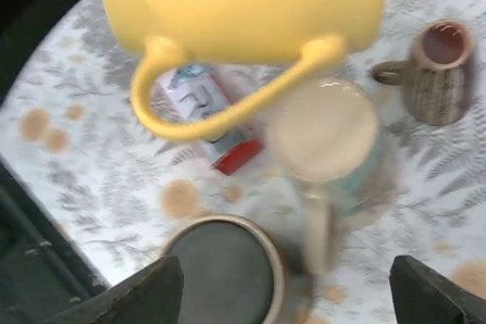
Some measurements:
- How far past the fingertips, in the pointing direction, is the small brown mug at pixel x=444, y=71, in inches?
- 8.7 inches more.
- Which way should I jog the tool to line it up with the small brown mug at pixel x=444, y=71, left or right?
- Pretty sure it's right.
